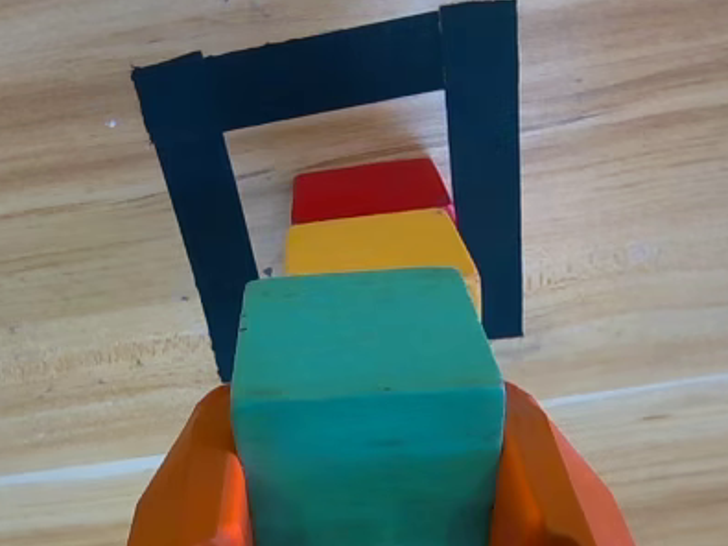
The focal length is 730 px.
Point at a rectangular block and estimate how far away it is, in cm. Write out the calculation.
Pixel: (365, 375)
Edges: (235, 434), (502, 417)
Span in pixels = √((502 − 235)² + (434 − 417)²) = 268 px
True span ≈ 4.0 cm
Distance = focal length × true span / span in pixels = 730 × 4.0 / 268 = 10.9 cm
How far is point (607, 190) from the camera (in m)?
0.213
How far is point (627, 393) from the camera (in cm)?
25.2
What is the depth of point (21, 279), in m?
0.226
